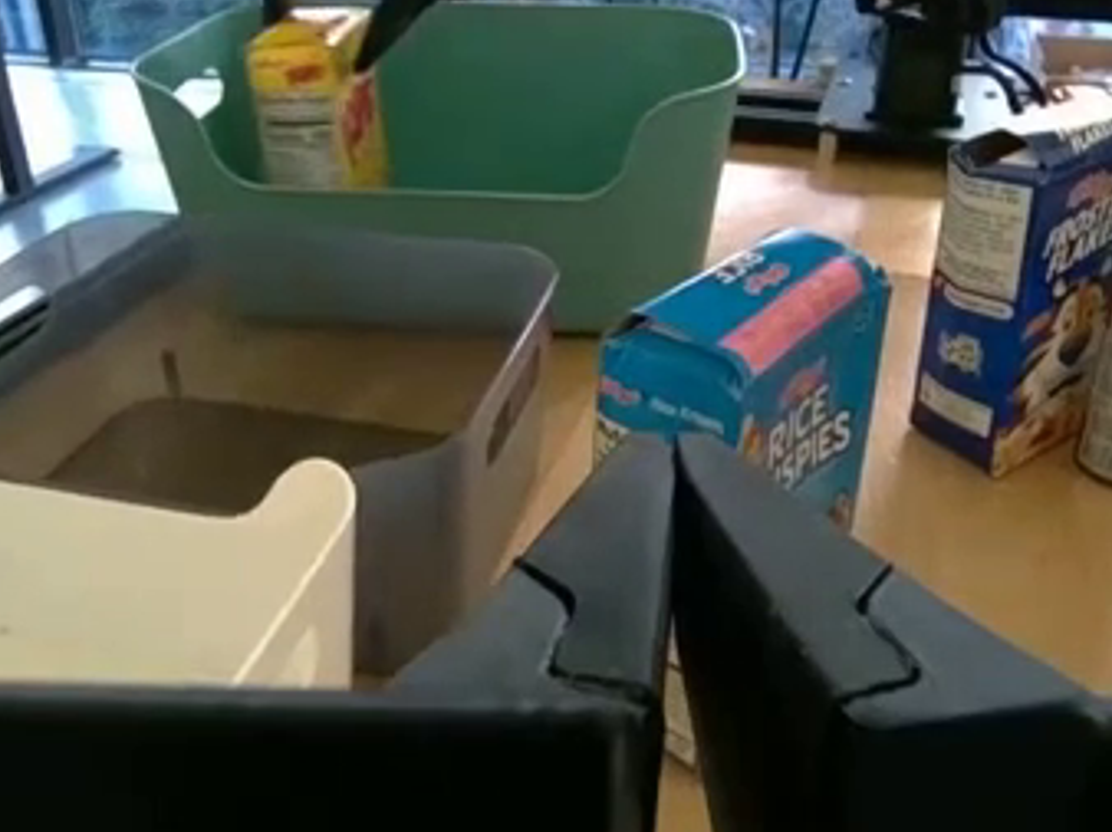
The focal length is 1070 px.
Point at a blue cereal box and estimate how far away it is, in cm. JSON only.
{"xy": [1054, 179], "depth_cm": 34.9}
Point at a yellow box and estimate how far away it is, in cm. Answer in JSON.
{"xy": [314, 100], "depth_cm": 49.7}
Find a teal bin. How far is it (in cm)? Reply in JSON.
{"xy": [557, 103], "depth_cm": 60.0}
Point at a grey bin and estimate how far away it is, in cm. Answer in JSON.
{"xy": [176, 353], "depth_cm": 44.5}
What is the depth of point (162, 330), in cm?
43.7
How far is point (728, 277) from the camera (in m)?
0.26
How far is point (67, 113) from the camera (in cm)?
345.9
